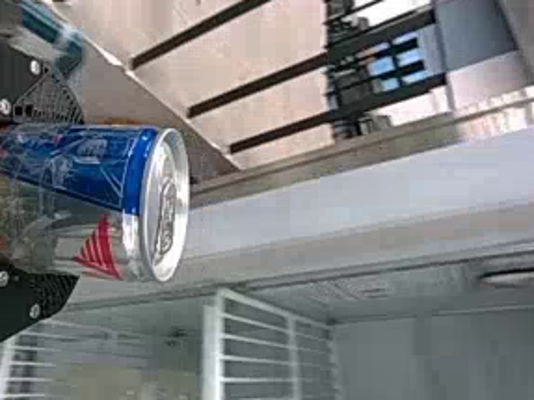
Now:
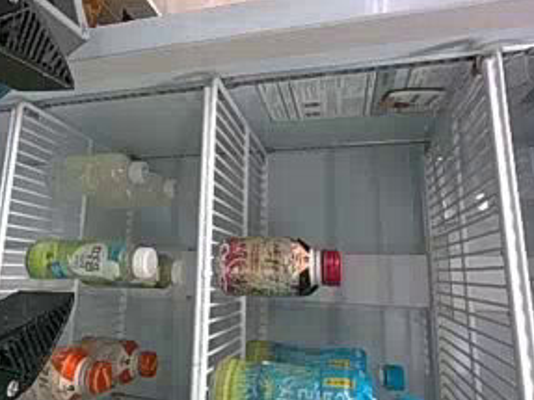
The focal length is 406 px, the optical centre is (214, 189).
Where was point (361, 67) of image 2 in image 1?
[427, 263]
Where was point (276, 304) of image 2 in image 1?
out of view
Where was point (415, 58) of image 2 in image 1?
[515, 248]
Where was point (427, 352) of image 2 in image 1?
out of view
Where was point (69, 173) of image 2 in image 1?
[76, 397]
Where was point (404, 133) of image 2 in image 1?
[526, 300]
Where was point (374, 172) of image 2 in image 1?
[493, 350]
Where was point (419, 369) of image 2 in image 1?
out of view
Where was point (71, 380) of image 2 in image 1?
out of view
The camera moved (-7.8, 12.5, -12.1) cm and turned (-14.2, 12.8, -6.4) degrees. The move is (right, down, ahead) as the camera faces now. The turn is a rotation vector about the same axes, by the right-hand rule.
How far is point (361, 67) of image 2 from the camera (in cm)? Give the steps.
Match in image 1: (427, 263)
Lens distortion: small
Corrected for the turn = (427, 263) rotated by (14.2, -12.8, 6.4) degrees = (316, 176)
Parallax in y = 176 - 67 = 109 px
Pixels from centre = 176 - 189 = -13 px
Depth = (focal length * move down - pixels from centre * move ahead) / parallax = (406 * 12.5 - (-13) * (-12.1)) / 109 = (5075 - 157.3) / 109 = 4917.7 / 109 = 45.1 cm
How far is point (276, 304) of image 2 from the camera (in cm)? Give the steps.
Match in image 1: out of view, so can't triangulate
Depth ≈ 73.3 cm
